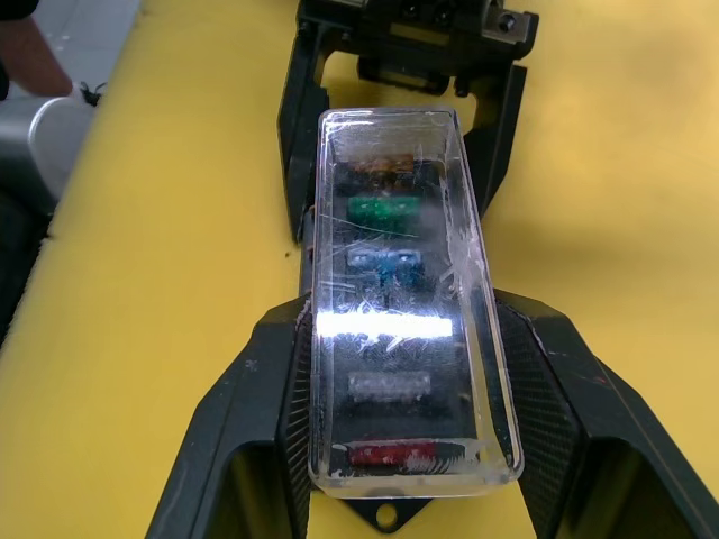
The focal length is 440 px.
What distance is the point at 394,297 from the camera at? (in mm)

93 millimeters

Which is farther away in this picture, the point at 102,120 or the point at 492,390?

The point at 102,120

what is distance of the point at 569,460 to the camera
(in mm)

60 millimeters

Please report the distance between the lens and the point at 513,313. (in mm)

79 millimeters

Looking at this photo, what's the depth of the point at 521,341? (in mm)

74 millimeters

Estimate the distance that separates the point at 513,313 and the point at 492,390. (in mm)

14 millimeters

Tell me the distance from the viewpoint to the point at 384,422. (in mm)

79 millimeters

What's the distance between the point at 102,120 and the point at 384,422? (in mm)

169 millimeters

